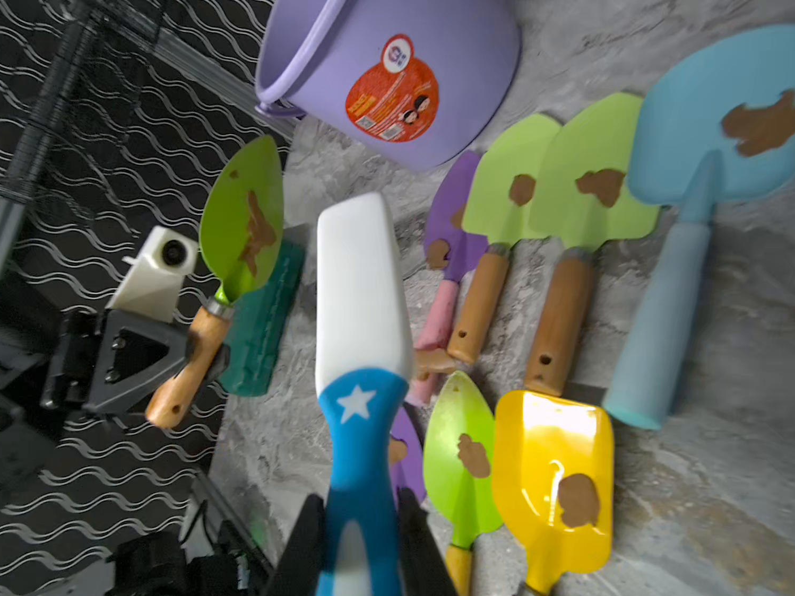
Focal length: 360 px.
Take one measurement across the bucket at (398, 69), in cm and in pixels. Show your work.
True size ≈ 23.0 cm
Edge pixels: (256, 85), (509, 85)
Size in pixels = 509 - 256 = 253 px
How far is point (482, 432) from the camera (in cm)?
25.4
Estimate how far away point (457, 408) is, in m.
0.271
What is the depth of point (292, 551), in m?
0.070
